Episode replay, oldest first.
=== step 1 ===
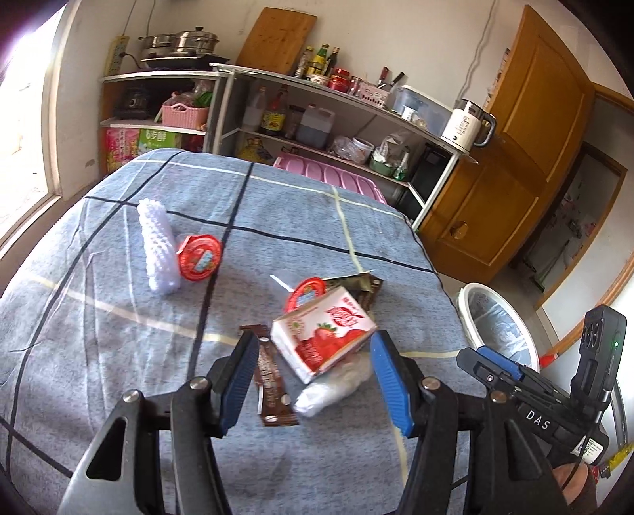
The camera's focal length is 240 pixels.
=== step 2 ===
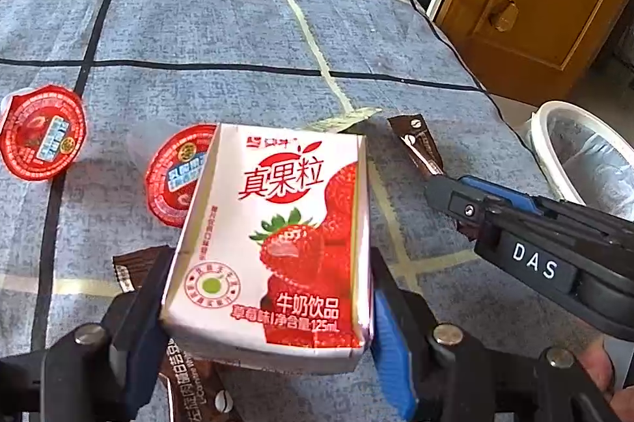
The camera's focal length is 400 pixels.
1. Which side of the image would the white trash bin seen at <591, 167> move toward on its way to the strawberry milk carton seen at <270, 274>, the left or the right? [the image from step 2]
Left
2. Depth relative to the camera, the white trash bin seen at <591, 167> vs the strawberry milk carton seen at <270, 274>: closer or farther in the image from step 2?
Farther
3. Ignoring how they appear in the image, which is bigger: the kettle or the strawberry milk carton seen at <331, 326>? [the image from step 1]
The kettle
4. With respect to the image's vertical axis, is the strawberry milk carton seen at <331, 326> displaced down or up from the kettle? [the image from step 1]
Down
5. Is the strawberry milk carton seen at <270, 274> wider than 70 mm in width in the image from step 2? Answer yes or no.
No
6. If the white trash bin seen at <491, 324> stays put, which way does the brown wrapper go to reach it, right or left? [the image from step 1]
Right
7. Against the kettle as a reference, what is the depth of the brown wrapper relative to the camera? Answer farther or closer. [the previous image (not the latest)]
Closer
